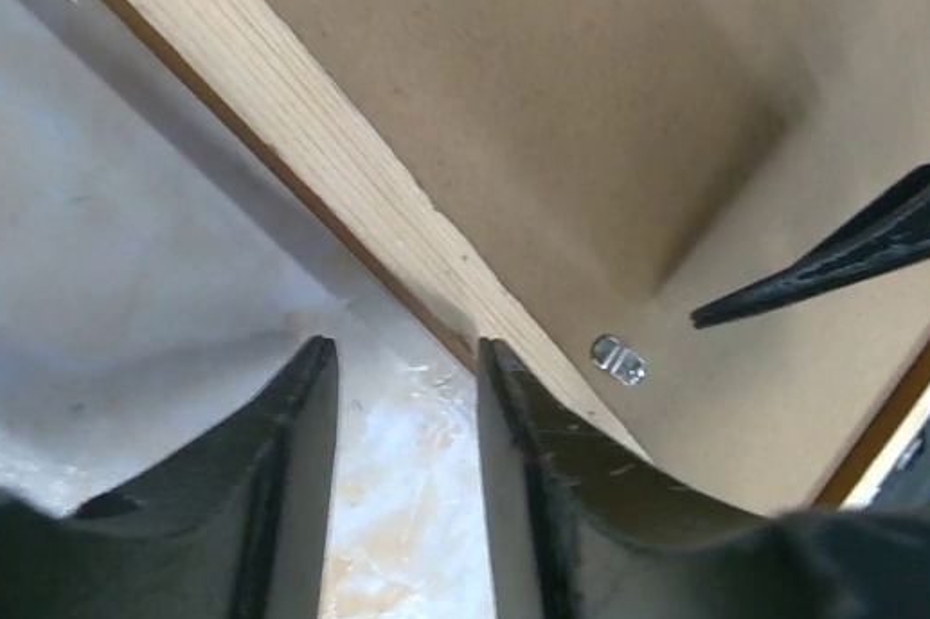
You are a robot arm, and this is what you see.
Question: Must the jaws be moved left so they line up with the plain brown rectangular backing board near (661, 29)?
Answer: Nope

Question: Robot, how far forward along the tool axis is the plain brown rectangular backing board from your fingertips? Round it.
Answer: I'd say 6cm.

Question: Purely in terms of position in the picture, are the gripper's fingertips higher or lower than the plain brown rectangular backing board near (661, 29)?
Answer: The gripper's fingertips are lower in the picture.

